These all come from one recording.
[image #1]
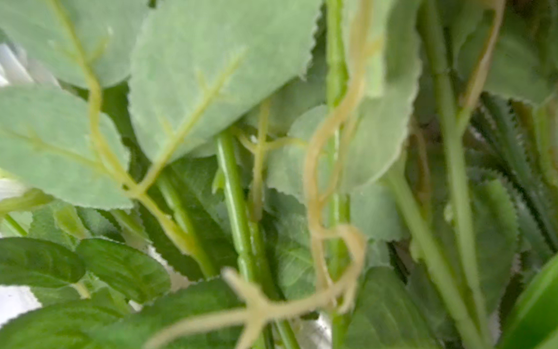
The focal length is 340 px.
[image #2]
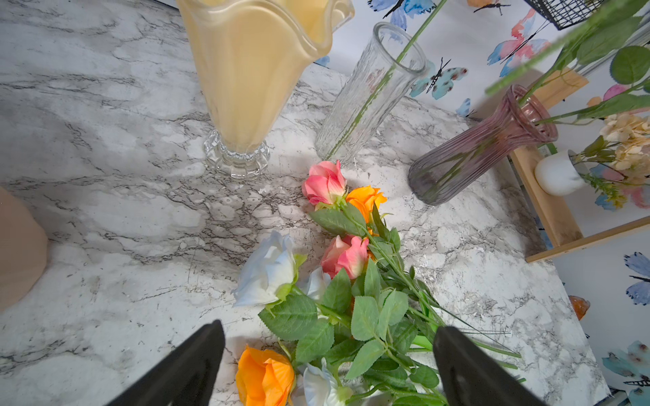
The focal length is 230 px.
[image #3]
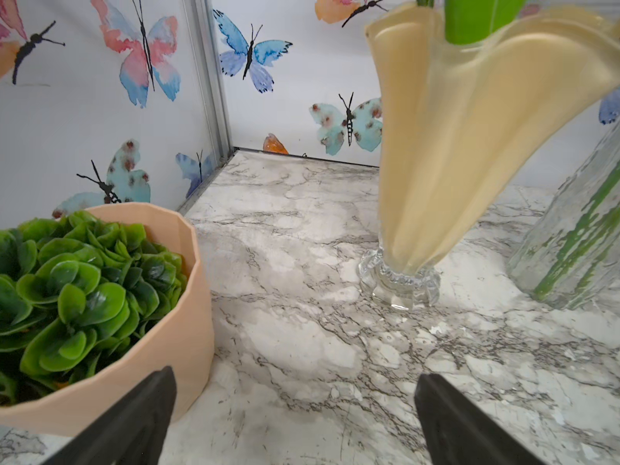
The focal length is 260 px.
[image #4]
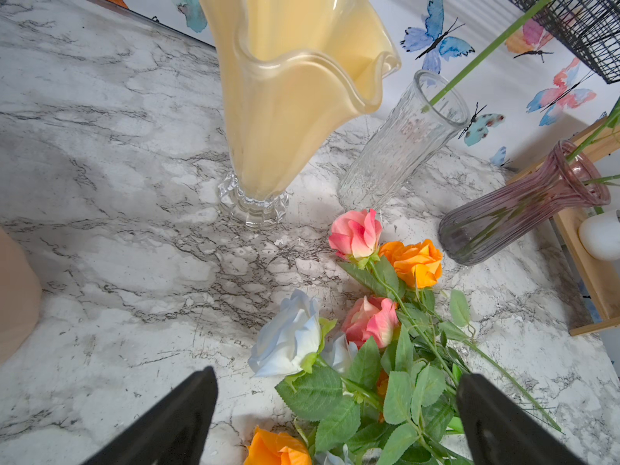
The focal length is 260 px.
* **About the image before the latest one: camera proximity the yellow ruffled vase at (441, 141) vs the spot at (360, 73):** The yellow ruffled vase at (441, 141).
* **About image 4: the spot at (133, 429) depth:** 7 centimeters.
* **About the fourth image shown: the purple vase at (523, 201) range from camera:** 34 centimeters.
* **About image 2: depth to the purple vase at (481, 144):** 35 centimeters.
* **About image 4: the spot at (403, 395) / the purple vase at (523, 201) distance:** 30 centimeters.
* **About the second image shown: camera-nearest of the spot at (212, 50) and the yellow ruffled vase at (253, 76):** The spot at (212, 50).
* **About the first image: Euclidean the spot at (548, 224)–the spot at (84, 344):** 14 centimeters.
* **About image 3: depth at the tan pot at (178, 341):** 14 centimeters.
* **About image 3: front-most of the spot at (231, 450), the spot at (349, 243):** The spot at (231, 450).
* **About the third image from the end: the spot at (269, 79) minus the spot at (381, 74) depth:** -8 centimeters.
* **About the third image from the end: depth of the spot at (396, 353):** 27 centimeters.
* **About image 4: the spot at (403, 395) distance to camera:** 22 centimeters.
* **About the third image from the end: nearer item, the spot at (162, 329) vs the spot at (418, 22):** The spot at (162, 329).
